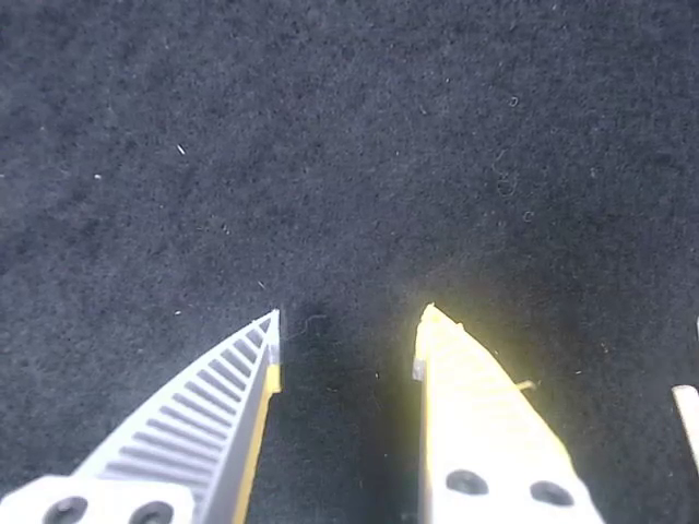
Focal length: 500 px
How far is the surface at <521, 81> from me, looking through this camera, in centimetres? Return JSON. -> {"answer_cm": 13.9}
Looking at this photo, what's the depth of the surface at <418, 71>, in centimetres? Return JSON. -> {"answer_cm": 13.6}
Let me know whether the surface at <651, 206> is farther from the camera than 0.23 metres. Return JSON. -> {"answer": false}
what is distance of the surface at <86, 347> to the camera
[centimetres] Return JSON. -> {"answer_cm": 12.9}
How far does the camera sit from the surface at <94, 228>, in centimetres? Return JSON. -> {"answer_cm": 12.9}
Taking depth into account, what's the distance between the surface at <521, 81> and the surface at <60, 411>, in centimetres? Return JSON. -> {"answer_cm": 15.2}
